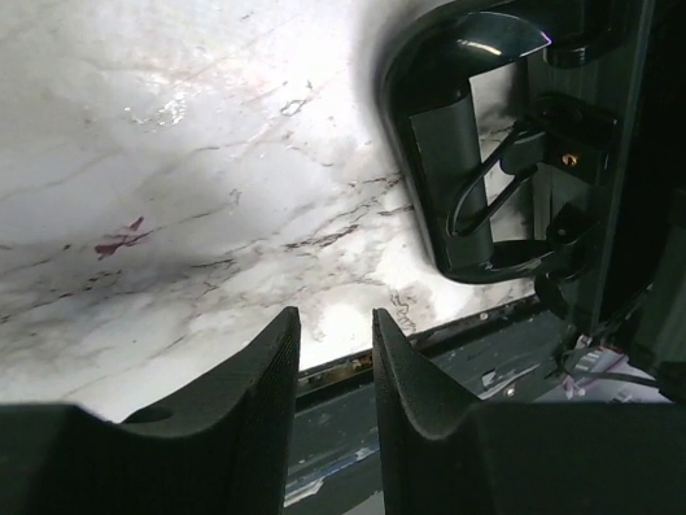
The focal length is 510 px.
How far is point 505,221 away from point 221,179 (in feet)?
0.535

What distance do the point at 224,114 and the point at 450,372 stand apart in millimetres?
245

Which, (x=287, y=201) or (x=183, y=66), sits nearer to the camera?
(x=183, y=66)

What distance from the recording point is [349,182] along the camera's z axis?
17.4 cm

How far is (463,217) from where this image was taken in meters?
0.189

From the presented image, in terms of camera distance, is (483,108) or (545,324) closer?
(483,108)

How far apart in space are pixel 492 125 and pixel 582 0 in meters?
0.078

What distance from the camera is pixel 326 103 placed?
150 mm

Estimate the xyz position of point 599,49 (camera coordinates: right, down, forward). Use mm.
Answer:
(72, -58, 139)

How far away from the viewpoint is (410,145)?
6.34 inches

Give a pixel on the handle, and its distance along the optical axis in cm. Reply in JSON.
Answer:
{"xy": [445, 157], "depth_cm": 16.6}

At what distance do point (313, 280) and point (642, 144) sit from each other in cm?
12.8

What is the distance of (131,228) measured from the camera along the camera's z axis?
135mm

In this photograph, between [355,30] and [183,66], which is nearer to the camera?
[183,66]

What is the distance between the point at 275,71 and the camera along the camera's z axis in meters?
0.134

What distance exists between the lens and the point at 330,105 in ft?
0.496

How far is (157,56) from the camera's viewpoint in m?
0.115

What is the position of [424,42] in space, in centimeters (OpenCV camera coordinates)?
(2.2, -5.8, 13.6)
